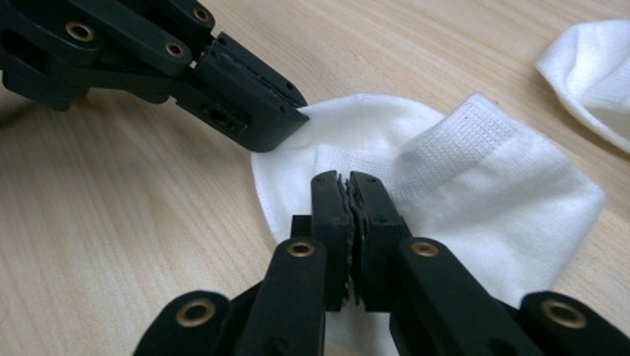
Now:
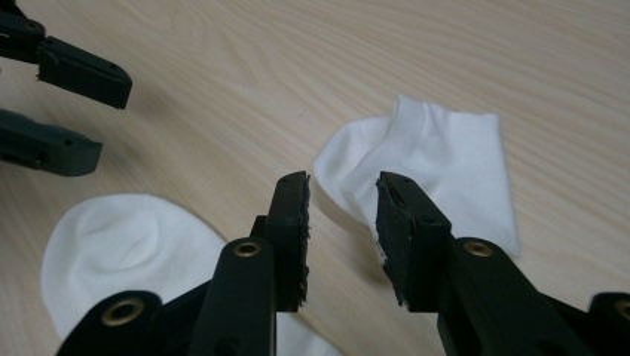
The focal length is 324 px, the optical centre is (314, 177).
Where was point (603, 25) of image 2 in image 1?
out of view
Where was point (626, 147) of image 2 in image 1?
out of view
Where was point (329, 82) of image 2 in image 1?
out of view
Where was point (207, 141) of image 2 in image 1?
[366, 46]
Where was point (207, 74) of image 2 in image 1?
out of view
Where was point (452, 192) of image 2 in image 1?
out of view
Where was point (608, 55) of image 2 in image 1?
out of view
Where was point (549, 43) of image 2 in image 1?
out of view
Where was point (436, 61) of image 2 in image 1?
out of view
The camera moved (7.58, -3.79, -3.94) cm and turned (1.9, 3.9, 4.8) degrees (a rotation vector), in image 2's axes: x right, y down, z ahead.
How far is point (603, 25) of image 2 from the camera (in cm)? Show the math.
In image 1: out of view, so can't triangulate
Estimated depth ≈ 22.6 cm
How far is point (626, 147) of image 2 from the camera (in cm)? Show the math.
In image 1: out of view, so can't triangulate
Estimated depth ≈ 17.9 cm
